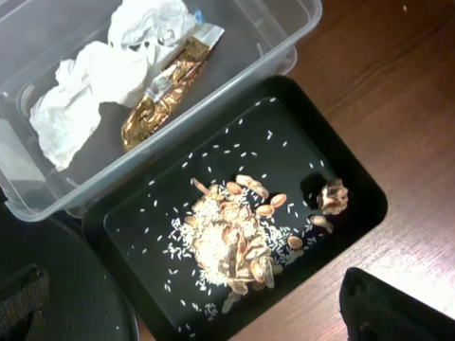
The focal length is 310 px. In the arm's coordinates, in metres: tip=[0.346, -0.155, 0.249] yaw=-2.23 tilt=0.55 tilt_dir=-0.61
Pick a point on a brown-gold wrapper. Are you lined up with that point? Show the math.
Brown-gold wrapper: at (169, 88)
Going straight down, the gripper lands at: (200, 227)
Gap right in the picture ≈ -0.033 m
Gap up in the picture ≈ 0.152 m
Picture right, in the arm's axes = (cos(yaw), sin(yaw)) = (cos(-2.23), sin(-2.23)) = (-0.612, -0.790)
Picture up, in the arm's axes = (-sin(yaw), cos(yaw)) = (0.790, -0.612)
Move = gap right × picture right + gap up × picture up = -0.033 × (-0.612, -0.790) + 0.152 × (0.790, -0.612) = (0.140, -0.067) m
New position = tip + move = (0.346, -0.155) + (0.140, -0.067) = (0.486, -0.222) m
Length of the move = √(0.140² + (-0.067)²) = 0.155 m
Lined up (within 0.02 m)? 0.155 ≥ 0.02, so no
